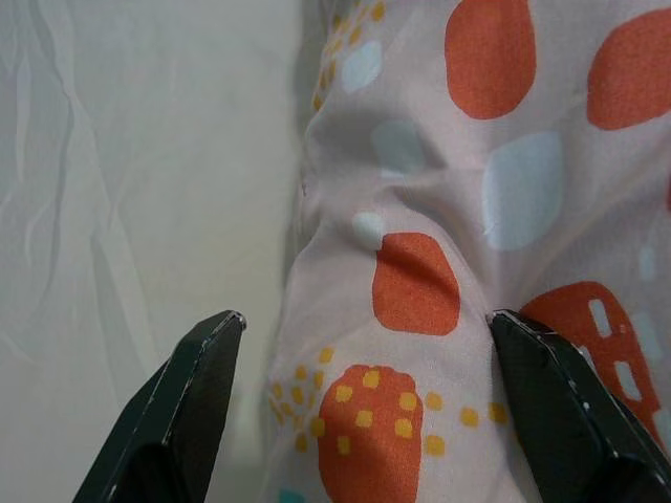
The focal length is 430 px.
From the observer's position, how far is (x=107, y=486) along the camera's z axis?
6.2cm

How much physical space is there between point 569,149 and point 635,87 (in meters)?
0.017

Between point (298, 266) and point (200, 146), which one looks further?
point (200, 146)

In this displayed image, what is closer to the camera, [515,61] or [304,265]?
[515,61]

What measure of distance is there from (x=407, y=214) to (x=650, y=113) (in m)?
0.057

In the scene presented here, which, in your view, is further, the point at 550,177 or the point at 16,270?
the point at 16,270

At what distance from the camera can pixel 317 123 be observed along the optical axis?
0.141 meters

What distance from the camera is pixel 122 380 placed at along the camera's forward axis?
216 mm

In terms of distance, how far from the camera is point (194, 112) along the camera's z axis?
0.298 meters

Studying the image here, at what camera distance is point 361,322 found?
0.112 m

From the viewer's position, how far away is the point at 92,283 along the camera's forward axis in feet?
0.837

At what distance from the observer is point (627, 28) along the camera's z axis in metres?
0.085

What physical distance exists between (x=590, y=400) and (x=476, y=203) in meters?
0.052

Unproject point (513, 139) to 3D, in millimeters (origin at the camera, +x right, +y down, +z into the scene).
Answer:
(42, -27, 103)

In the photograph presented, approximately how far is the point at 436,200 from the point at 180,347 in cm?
7.1

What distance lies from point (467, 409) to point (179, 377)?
6.3 cm

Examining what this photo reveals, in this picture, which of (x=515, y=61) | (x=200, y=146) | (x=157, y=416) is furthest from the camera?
(x=200, y=146)

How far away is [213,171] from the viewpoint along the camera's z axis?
10.55 inches

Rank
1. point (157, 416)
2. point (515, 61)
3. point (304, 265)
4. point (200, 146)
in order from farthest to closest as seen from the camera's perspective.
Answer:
point (200, 146) > point (304, 265) > point (515, 61) > point (157, 416)

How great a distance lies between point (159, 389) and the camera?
76mm

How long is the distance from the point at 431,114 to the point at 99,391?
0.688 ft

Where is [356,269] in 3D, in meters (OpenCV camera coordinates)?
(0.005, 0.005, 0.120)

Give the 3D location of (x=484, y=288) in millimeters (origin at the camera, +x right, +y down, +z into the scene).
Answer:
(36, 9, 106)
